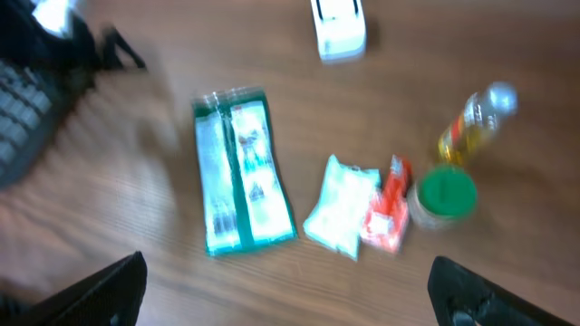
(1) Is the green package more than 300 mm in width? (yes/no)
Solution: No.
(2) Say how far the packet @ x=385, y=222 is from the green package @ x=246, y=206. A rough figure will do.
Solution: 213 mm.
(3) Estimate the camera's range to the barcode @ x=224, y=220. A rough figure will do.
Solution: 462 mm.
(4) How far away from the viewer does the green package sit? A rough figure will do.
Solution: 466 mm.
